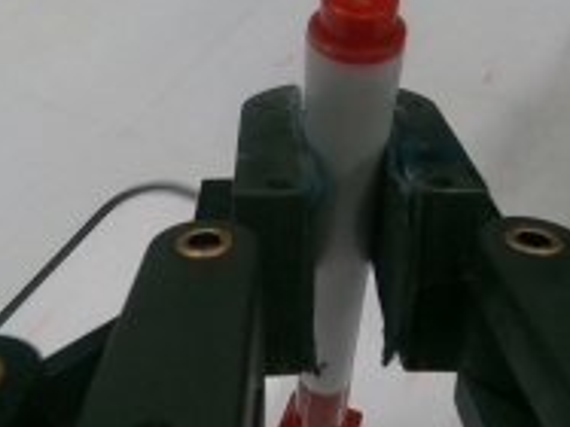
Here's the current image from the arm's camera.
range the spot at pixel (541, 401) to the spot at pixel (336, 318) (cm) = 4.7
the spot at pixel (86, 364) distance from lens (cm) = 7.4
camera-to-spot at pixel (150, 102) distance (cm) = 25.7
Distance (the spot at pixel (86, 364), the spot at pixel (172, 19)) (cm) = 24.7
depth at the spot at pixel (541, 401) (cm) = 6.1
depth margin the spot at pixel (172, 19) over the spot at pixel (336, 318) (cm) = 19.1
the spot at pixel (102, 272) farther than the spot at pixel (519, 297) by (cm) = 13.3
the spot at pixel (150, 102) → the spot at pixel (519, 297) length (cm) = 21.2
